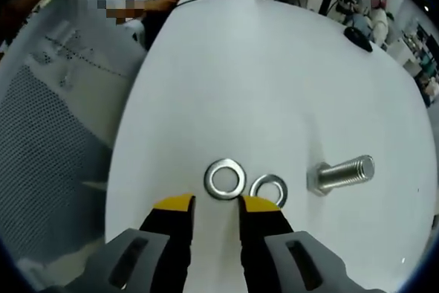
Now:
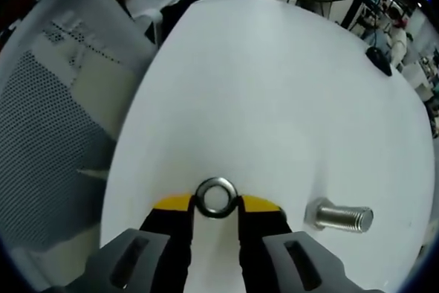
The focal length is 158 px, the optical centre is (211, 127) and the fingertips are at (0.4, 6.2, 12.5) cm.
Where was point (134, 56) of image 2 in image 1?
[125, 63]
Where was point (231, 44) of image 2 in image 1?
[214, 40]
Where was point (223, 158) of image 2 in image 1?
[222, 144]
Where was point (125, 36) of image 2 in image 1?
[115, 43]
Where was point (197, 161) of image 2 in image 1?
[196, 152]
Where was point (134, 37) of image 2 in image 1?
[124, 44]
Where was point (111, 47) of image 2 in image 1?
[103, 56]
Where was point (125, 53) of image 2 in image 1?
[116, 60]
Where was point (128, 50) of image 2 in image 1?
[119, 57]
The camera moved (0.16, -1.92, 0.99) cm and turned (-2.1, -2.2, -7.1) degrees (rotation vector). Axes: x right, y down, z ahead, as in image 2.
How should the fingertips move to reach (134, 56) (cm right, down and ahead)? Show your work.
Match in image 1: (125, 63)
Lens distortion: too large to triangulate
Estimated depth: about 17.5 cm
Right of the camera: about -10.1 cm
Down from the camera: about -9.3 cm
Offset = (right, down, depth) - fingertips = (-10.1, -9.3, 17.5) - (0.4, 6.2, 12.5) = (-10.5, -15.5, 5.0) cm
Is that point where the fingertips would close? no
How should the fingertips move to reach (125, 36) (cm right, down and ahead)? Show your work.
Match in image 1: (115, 43)
Lens distortion: too large to triangulate
Estimated depth: about 15.3 cm
Right of the camera: about -10.9 cm
Down from the camera: about -11.6 cm
Offset = (right, down, depth) - fingertips = (-10.9, -11.6, 15.3) - (0.4, 6.2, 12.5) = (-11.3, -17.8, 2.8) cm
Is that point where the fingertips would close? no
